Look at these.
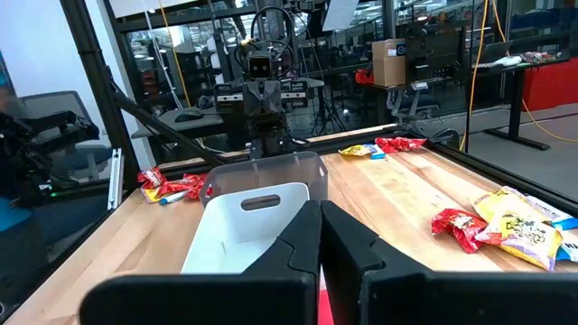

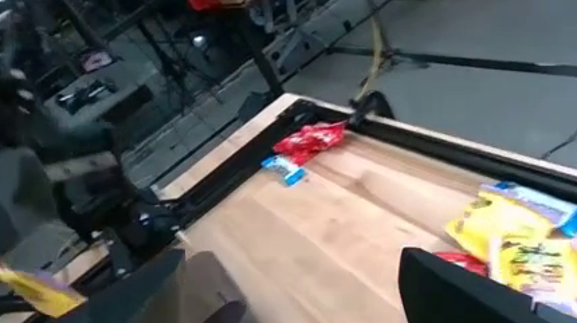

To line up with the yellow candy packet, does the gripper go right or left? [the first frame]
Right
